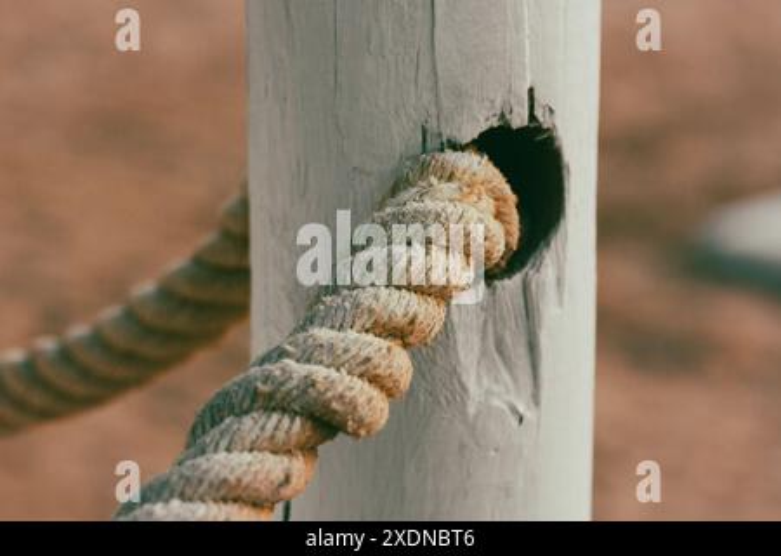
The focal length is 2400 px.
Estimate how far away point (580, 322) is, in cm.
77.4
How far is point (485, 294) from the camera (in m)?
0.75
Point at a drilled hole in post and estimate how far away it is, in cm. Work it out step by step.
Pixel: (528, 183)
Opposite edges: (521, 127), (537, 252)
Span in pixels = √((537 - 521)² + (252 - 127)²) = 126 px
Real span ≈ 4.0 cm
Distance = focal length × real span / span in pixels = 2400 × 4.0 / 126 = 76.2 cm
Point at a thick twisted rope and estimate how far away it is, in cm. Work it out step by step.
Pixel: (332, 358)
Opposite edges: (183, 518), (502, 178)
Span in pixels = √((502 - 183)² + (518 - 178)²) = 466 px
Real span ≈ 13.1 cm
Distance = focal length × real span / span in pixels = 2400 × 13.1 / 466 = 67.5 cm
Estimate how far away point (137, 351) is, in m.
0.94
